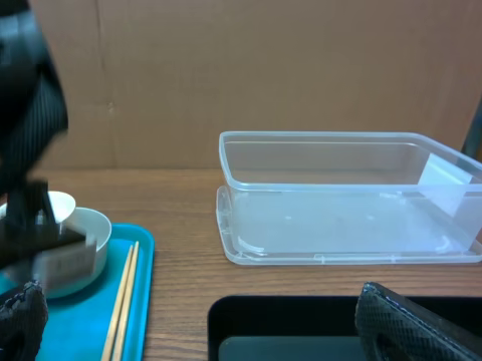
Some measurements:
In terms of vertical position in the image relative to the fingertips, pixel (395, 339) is further down.
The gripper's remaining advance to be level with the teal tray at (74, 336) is 134 mm.
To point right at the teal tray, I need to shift 114 mm to the left and 179 mm down.
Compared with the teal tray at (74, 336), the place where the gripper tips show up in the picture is higher.
